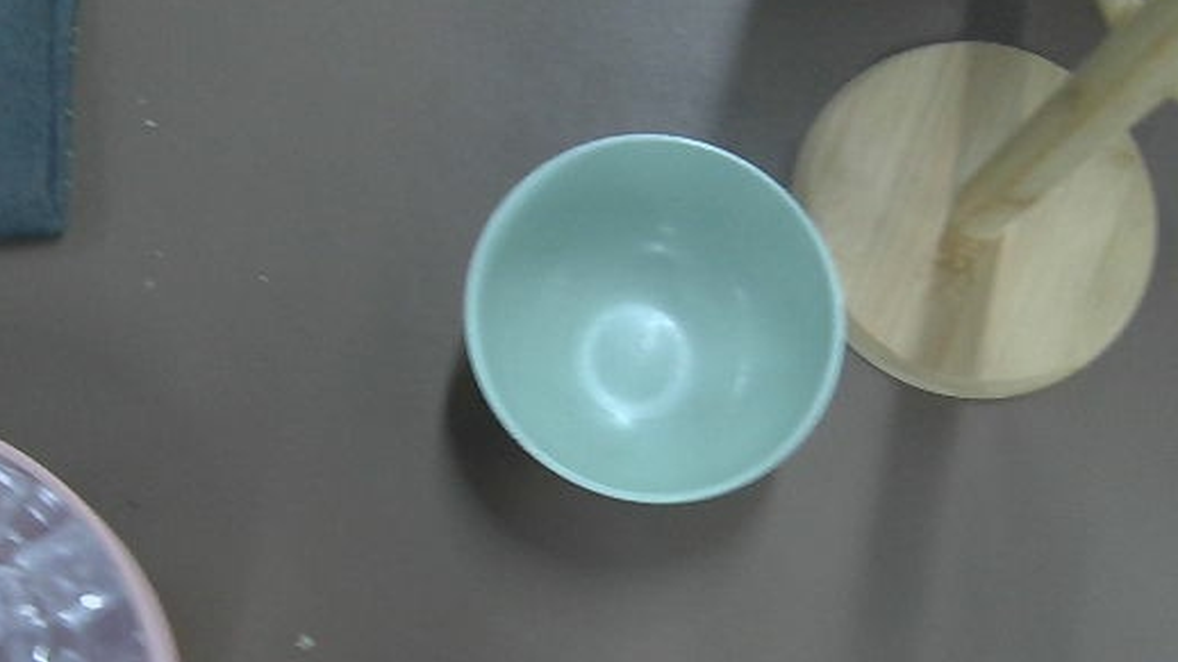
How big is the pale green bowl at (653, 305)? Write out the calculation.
Physical size: about 13.4 cm
Edge pixels: (465, 318), (842, 318)
Size in the image = 842 - 465 = 377 px
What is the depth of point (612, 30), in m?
0.45
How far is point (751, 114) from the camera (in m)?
0.44
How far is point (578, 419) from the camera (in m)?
0.41
